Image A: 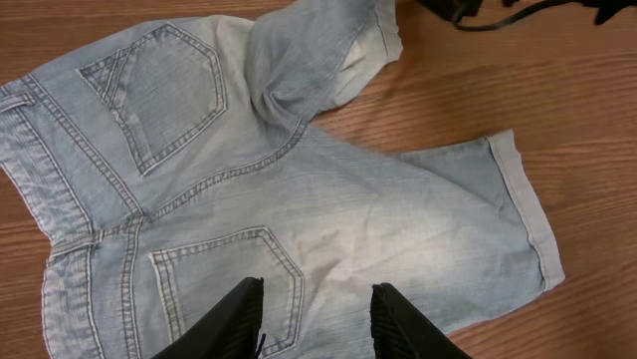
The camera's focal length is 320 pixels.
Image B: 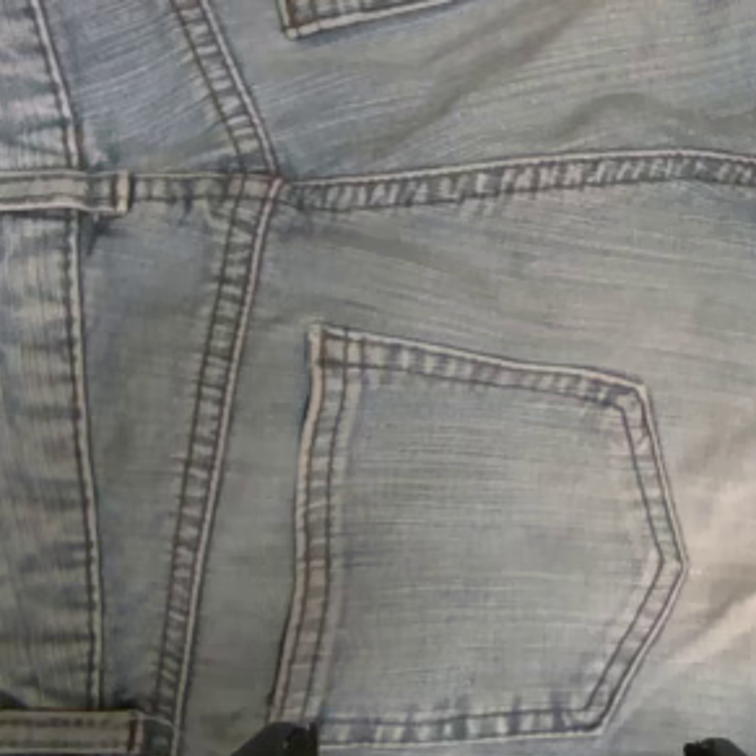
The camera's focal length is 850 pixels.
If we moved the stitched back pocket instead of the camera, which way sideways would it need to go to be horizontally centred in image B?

Left.

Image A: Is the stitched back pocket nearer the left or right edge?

Left.

